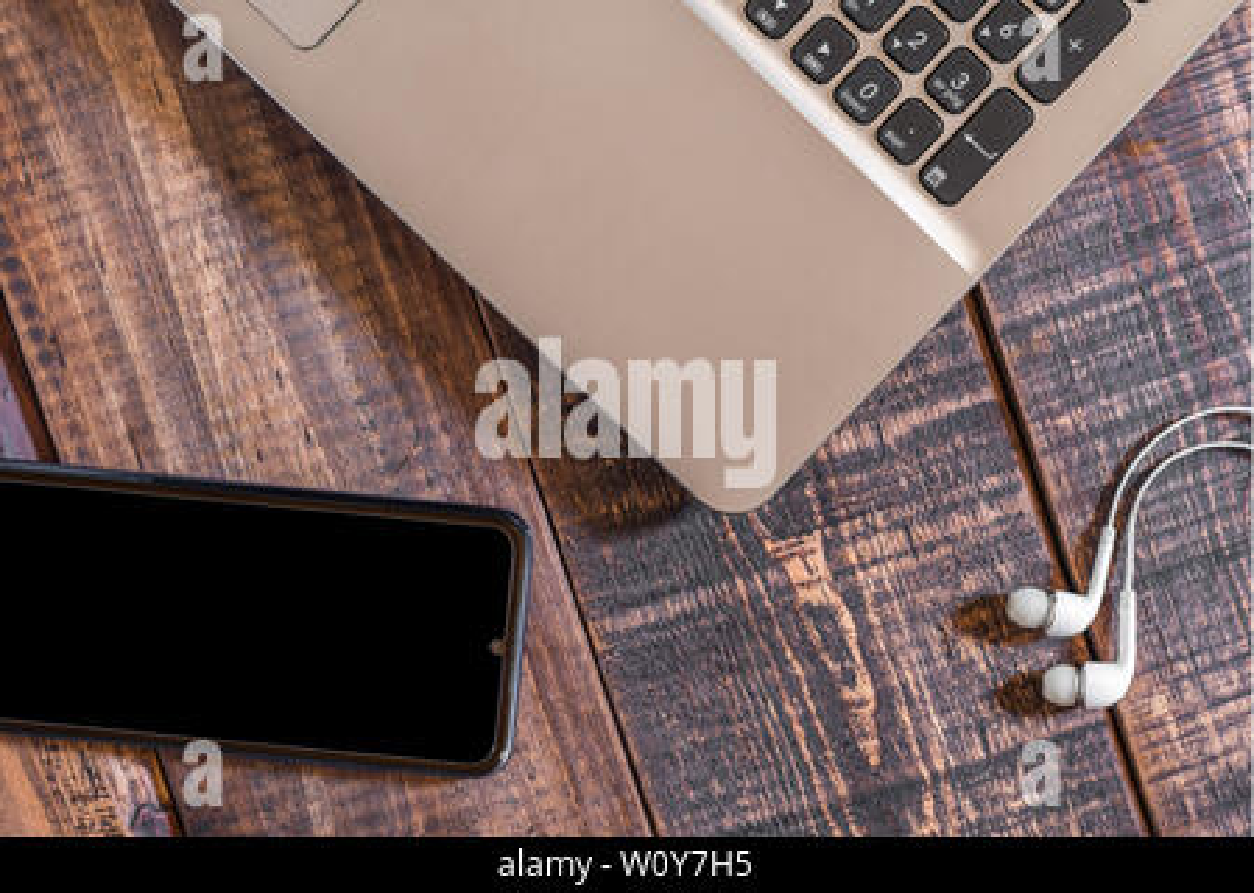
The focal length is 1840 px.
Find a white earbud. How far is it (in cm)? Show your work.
Pixel: (1098, 673)
Edges: (1065, 704), (1135, 593)
Span in the image = sqrt((1135 - 1065)^2 + (704 - 593)^2) = 131 px
True span ≈ 3.7 cm
Depth = focal length * true span / span in the image = 1840 * 3.7 / 131 = 52.0 cm
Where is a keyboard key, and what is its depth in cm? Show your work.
Pixel: (976, 146)
Edges: (934, 193), (1023, 101)
Span in the image = sqrt((1023 - 934)^2 + (193 - 101)^2) = 128 px
True span ≈ 3.2 cm
Depth = focal length * true span / span in the image = 1840 * 3.2 / 128 = 46.0 cm
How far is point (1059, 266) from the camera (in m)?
0.53
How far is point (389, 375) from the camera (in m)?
0.53
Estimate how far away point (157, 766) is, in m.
0.53
